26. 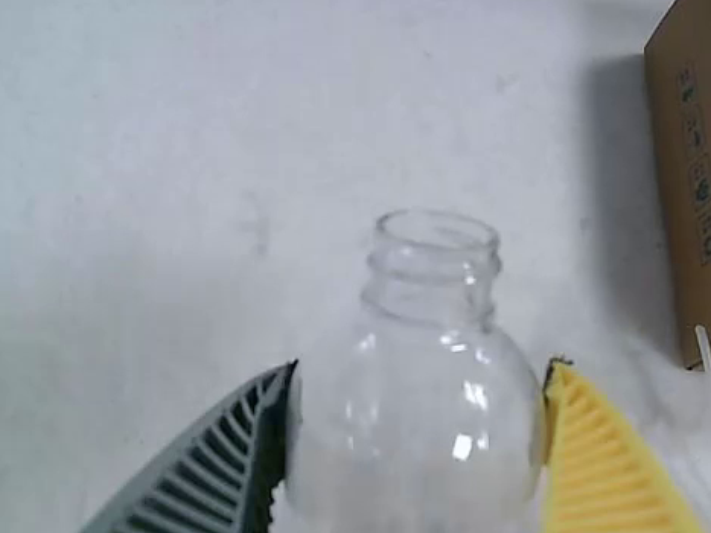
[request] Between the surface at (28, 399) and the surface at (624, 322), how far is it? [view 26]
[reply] About 20.6 cm.
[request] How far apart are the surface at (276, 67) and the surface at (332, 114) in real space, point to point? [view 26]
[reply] About 3.3 cm.
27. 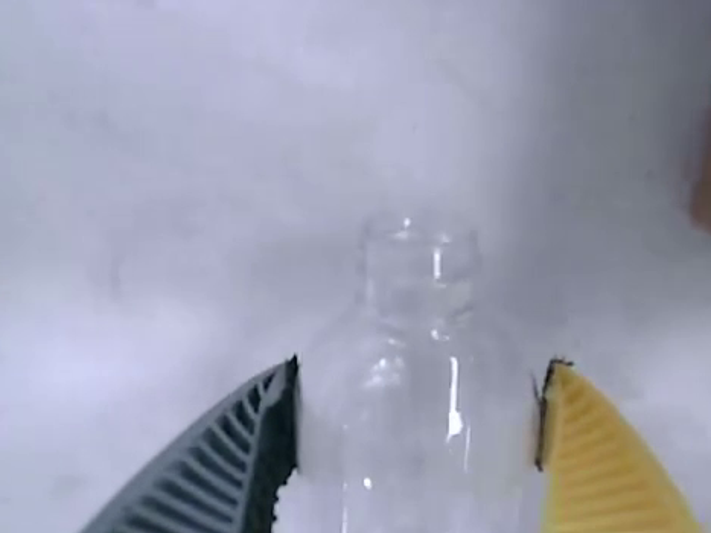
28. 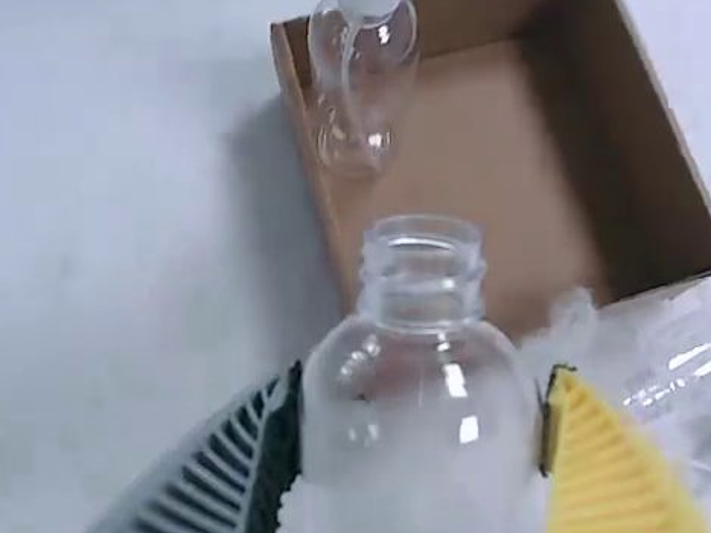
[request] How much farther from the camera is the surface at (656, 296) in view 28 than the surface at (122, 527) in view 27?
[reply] 19.8 cm.
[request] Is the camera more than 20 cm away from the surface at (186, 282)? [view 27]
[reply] No.
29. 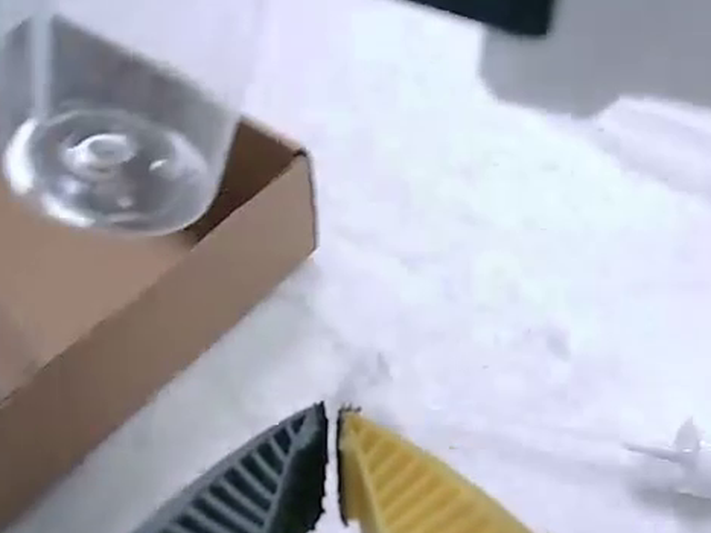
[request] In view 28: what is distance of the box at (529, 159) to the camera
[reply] About 33.9 cm.
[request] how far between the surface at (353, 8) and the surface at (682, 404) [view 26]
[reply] About 21.7 cm.
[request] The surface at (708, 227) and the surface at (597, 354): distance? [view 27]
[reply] About 3.5 cm.
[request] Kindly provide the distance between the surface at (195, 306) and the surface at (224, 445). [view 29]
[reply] About 4.7 cm.
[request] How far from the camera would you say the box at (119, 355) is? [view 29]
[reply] About 21.6 cm.
